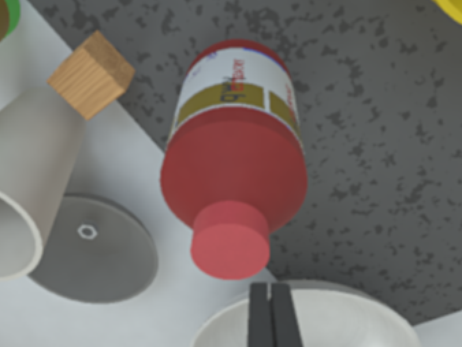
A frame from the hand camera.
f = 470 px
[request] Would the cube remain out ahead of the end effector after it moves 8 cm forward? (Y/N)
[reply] Y.
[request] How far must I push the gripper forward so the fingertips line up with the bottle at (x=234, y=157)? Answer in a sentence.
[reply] The forward offset of the bottle at (x=234, y=157) from the gripper's fingertips along the approach axis is 8.2 cm.
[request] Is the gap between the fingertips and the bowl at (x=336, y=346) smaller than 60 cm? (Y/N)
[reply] Y.
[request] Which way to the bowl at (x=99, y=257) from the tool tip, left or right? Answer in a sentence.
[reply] To line up with the bowl at (x=99, y=257), the gripper must shift left.
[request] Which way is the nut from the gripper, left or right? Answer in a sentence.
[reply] With respect to the fingers, the nut is located on the left.
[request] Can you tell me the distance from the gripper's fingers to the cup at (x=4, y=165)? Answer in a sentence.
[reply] From the fingertips, the distance to the cup at (x=4, y=165) comes to 15.8 cm.
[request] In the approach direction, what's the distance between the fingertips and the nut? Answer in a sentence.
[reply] Counting only the direction the gripper points, the nut is ahead of the jaw tips by 18.9 cm.
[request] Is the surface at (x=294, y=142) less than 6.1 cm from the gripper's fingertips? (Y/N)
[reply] N.
